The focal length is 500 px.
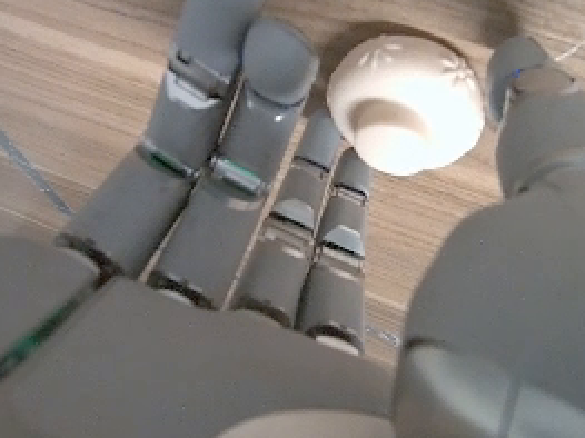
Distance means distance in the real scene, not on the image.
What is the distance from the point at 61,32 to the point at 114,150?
95 millimetres

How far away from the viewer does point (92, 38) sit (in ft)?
0.71

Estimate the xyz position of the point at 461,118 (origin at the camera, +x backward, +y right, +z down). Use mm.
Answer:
(-148, 51, -28)

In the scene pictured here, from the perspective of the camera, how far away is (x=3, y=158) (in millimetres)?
406

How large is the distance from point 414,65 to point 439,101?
12mm

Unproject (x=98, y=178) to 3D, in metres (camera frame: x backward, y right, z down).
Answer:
(-0.362, -0.140, -0.028)

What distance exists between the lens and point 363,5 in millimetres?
147

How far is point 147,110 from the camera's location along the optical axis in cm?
25.1

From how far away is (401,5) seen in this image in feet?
0.47

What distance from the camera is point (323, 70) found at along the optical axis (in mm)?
174

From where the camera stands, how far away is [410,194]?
226mm

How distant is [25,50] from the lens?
247 millimetres

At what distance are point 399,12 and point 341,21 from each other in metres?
0.02

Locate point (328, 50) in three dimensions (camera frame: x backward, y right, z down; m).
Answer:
(-0.169, 0.012, -0.054)

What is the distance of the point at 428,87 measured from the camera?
14.4 centimetres
